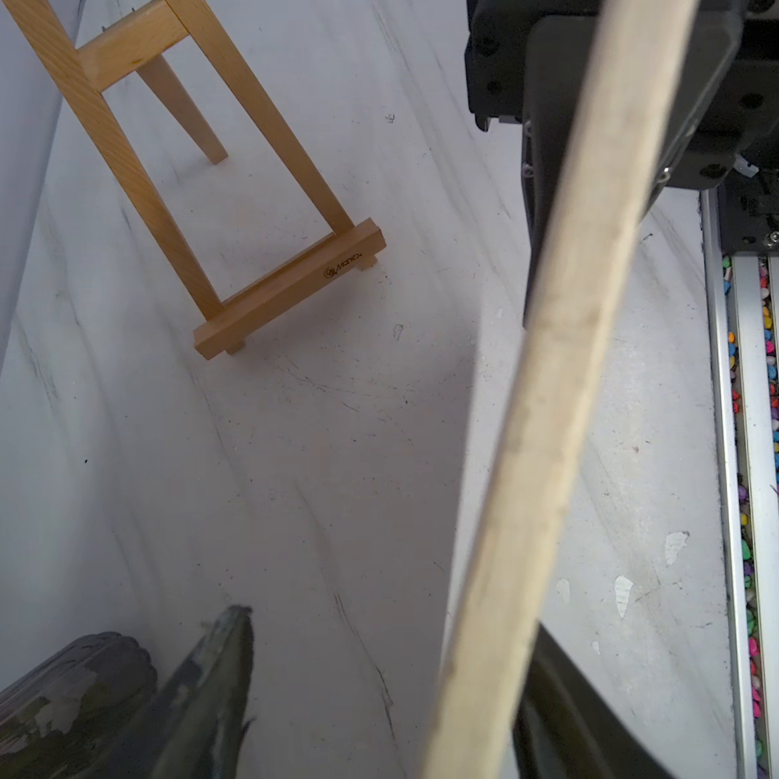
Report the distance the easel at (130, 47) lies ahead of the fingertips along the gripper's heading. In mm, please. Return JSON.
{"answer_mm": 256}

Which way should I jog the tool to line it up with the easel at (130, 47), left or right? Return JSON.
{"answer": "left"}

